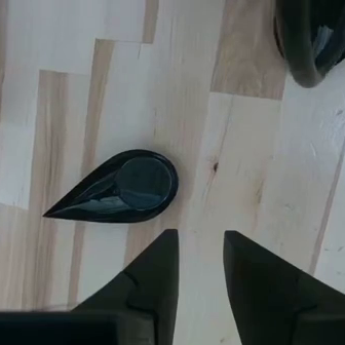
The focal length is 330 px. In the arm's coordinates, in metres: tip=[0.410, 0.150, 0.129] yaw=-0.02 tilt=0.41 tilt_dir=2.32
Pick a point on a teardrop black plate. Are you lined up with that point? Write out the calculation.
Teardrop black plate: pixel (117, 190)
Where the gripper would land: (237, 202)
Error right in the picture ~ -0.083 m
Error up in the picture ~ 0.006 m
Picture right, in the arm's axes = (cos(yaw), sin(yaw)) = (cos(-0.02), sin(-0.02)) = (1.000, -0.020)
Picture up, in the arm's axes = (-sin(yaw), cos(yaw)) = (0.020, 1.000)
Move = error right * picture right + error up * picture up = -0.083 * (1.000, -0.020) + 0.006 * (0.020, 1.000) = (-0.083, 0.008) m
Goal = tip + move = (0.410, 0.150) + (-0.083, 0.008) = (0.327, 0.158) m
Length of the move = sqrt((-0.083)**2 + 0.008**2) = 0.083 m
Lined up (within 0.02 m)? 0.083 >= 0.02, so no
